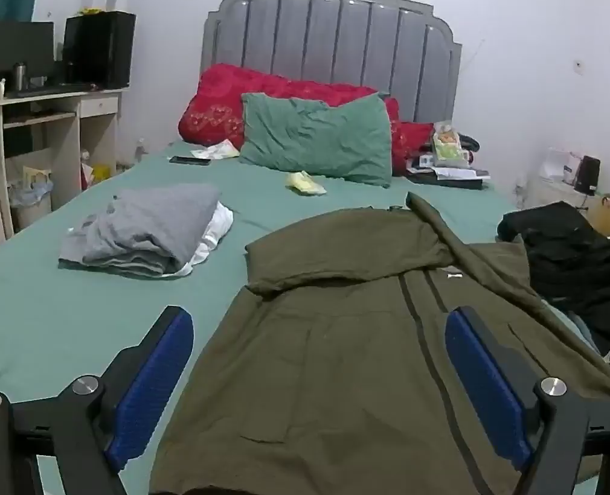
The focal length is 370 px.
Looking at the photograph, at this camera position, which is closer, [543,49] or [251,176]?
[251,176]

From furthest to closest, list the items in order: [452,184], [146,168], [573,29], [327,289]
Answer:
[573,29] → [452,184] → [146,168] → [327,289]

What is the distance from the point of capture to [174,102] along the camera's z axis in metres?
1.93

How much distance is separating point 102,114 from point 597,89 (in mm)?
3222

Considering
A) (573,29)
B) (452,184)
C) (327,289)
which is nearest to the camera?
(327,289)

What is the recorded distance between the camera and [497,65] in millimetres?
1864

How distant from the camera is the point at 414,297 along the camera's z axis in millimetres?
646

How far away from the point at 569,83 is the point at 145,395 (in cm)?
280.4

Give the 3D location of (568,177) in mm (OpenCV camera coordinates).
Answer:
(1807, -441, 2062)

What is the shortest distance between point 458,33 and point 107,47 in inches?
77.91

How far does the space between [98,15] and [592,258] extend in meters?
2.28

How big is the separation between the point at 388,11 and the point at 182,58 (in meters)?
1.20

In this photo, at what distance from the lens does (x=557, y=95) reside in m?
1.92

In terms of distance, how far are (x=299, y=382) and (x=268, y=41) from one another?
1.87 meters

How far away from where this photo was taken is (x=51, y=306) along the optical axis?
1.614 ft

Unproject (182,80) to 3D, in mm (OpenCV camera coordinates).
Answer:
(-708, -932, 1884)

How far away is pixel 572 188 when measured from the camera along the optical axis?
196.6 centimetres

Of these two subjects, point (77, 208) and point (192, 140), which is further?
point (192, 140)

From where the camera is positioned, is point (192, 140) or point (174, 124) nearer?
point (192, 140)

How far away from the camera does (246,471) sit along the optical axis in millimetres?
304

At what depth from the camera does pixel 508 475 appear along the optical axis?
298 millimetres

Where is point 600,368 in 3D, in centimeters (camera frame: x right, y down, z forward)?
(45.8, 20.7, 42.7)

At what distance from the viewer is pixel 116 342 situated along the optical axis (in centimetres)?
46.3
